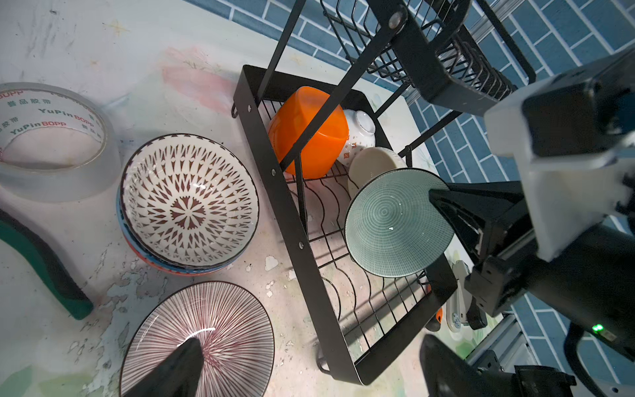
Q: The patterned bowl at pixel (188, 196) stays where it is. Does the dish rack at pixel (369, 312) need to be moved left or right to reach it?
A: left
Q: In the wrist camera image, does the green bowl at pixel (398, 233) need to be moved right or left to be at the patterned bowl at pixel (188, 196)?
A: left
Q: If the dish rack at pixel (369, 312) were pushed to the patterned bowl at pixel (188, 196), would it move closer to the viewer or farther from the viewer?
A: closer
